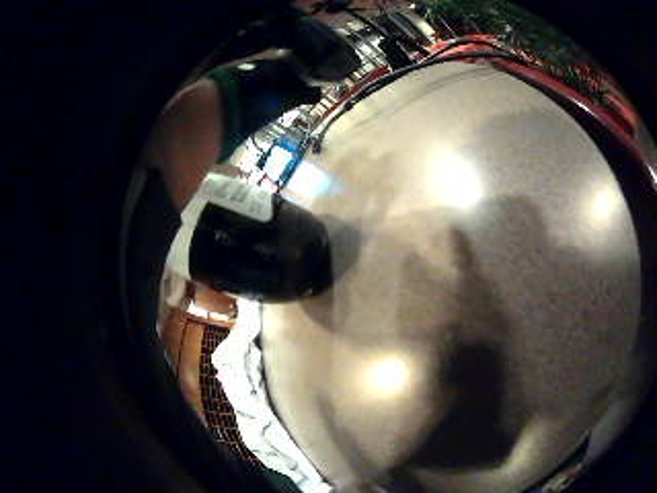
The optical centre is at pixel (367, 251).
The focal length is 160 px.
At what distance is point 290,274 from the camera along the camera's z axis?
57 mm

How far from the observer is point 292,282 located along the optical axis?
5.8 centimetres

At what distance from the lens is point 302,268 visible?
61mm

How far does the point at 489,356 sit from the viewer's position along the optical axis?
0.020 meters
